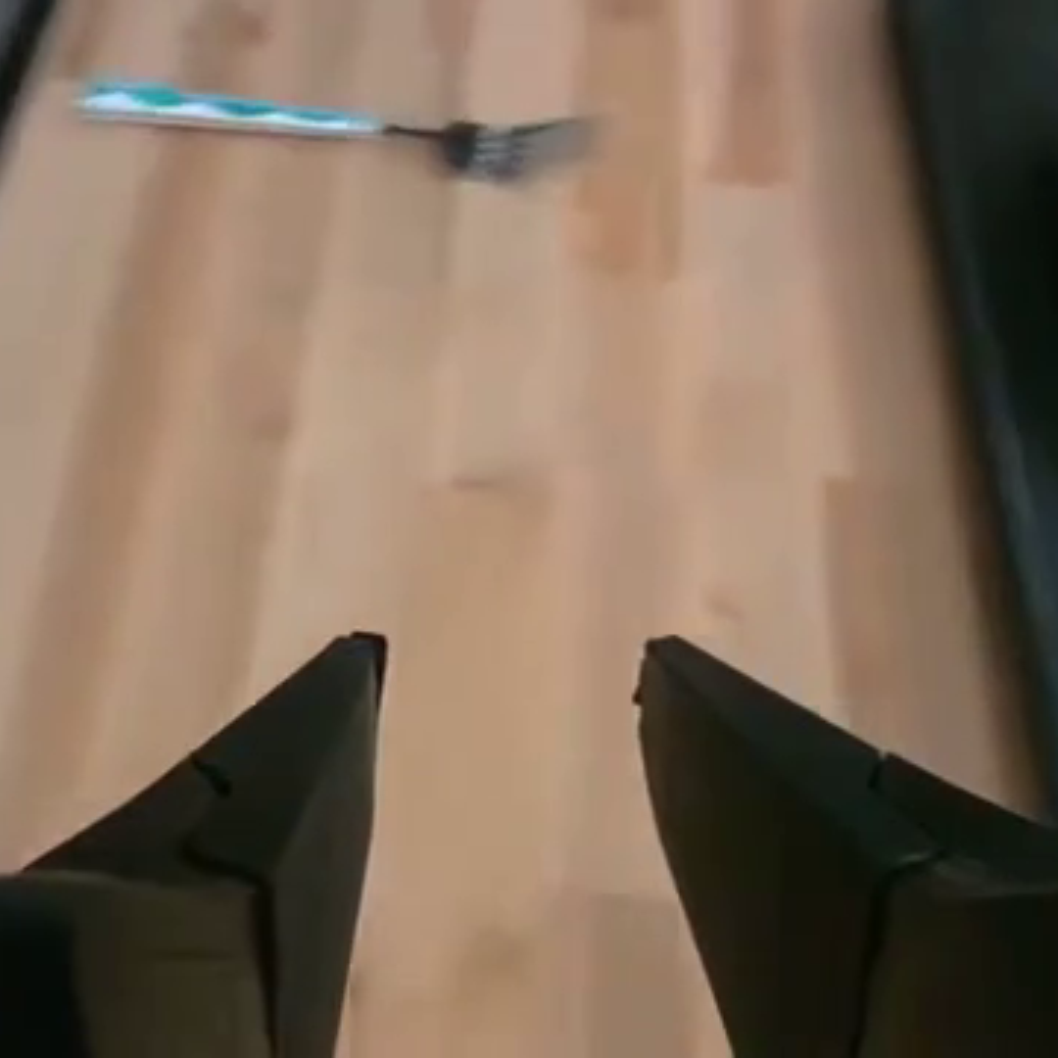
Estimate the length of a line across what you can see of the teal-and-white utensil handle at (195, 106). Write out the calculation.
Physical size ≈ 12.7 cm
Opposite edges: (81, 97), (380, 122)
Apparent size = √((380 − 81)² + (122 − 97)²) = 300 px
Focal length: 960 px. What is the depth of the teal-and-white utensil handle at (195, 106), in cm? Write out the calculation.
Distance = focal length × physical size ÷ apparent size = 960 × 12.7 ÷ 300 = 40.6 cm
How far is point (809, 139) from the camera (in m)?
0.377
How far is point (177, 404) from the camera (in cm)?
33.4
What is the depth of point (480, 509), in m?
0.312
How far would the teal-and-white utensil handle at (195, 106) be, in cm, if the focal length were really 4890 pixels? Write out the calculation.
Distance = focal length × physical size ÷ apparent size = 4890 × 12.7 ÷ 300 = 207.0 cm
